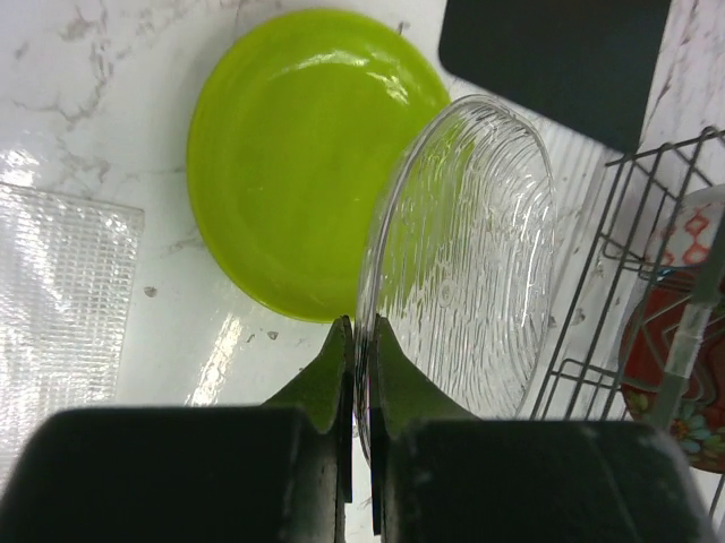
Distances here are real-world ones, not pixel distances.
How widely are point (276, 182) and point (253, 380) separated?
4.07 inches

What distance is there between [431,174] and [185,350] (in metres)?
0.14

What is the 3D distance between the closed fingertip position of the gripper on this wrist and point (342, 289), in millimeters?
93

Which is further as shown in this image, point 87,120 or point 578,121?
point 578,121

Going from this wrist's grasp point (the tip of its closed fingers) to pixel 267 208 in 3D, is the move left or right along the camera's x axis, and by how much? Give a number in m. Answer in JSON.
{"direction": "left", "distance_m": 0.047}

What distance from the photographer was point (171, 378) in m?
0.21

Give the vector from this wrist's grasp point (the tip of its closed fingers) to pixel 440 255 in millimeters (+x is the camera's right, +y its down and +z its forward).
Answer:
(32, -26, 40)

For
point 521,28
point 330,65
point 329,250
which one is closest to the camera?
point 330,65

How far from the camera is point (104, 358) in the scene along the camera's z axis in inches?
7.70

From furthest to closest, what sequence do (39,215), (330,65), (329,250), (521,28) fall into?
(521,28) → (329,250) → (330,65) → (39,215)

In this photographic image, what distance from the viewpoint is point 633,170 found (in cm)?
36.9

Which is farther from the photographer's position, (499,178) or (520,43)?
(520,43)

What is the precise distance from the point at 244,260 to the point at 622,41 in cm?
32.8

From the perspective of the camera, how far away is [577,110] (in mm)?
320

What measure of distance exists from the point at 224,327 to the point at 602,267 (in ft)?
1.01

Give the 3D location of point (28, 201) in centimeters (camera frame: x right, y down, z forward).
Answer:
(-13.2, -2.8, 17.1)

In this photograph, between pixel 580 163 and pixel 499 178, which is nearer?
pixel 499 178

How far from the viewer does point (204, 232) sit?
0.19m

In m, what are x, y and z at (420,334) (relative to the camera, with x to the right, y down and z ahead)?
(0.021, 0.025, 0.183)

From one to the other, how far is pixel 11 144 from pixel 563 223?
1.085 ft

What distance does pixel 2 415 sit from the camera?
18.1 cm

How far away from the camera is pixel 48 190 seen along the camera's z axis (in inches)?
6.89

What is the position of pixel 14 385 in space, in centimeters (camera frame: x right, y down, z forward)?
(-14.6, 4.6, 18.0)

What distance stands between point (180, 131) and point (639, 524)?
0.21 meters

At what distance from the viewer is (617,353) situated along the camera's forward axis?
0.41 meters

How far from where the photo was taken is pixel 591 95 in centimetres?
32.6

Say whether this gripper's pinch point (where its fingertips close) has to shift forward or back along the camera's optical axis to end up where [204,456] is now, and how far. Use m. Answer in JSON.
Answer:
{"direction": "back", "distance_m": 0.117}
